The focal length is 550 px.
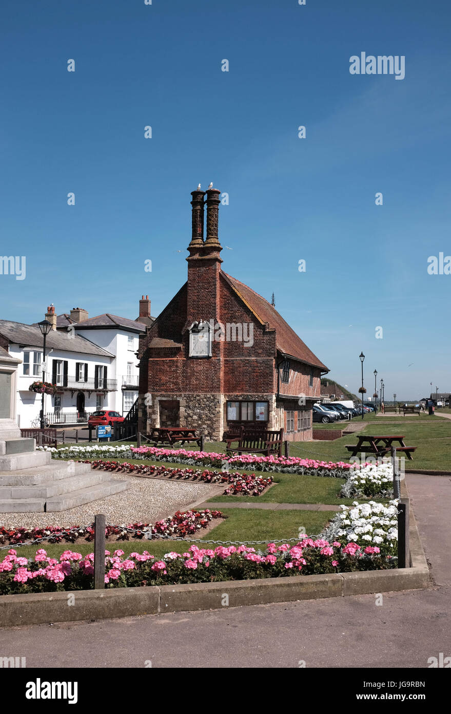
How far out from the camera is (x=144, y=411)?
28.9m

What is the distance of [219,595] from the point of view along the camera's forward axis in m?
6.18

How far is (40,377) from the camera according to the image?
43750 millimetres

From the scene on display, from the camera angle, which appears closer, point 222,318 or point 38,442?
point 38,442

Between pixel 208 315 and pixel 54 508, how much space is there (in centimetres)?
1832

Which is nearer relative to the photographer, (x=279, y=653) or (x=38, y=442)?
(x=279, y=653)

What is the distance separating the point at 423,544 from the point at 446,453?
1338 cm

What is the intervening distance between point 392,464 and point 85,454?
10.9m

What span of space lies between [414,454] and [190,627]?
56.8ft

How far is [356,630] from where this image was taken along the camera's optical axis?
18.0 ft

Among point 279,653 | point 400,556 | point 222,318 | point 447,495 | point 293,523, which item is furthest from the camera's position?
point 222,318

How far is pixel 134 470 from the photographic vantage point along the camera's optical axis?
16.6m

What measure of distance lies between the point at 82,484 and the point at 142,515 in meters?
2.24

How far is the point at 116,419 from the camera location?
3750cm

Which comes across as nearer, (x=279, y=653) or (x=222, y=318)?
(x=279, y=653)

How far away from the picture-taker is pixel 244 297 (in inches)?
1152

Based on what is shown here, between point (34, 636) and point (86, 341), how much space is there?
50.1 meters

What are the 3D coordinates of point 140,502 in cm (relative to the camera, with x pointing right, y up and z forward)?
(-186, -319, 1202)

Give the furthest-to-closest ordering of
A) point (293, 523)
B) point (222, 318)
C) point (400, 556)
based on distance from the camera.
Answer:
1. point (222, 318)
2. point (293, 523)
3. point (400, 556)

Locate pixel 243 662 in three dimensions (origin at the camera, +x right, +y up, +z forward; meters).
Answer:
(0.16, -2.65, 4.75)

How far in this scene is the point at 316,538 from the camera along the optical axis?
826 centimetres

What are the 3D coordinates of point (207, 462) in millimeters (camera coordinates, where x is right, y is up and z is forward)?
(-574, -3356, 17531)

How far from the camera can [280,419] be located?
28594 mm
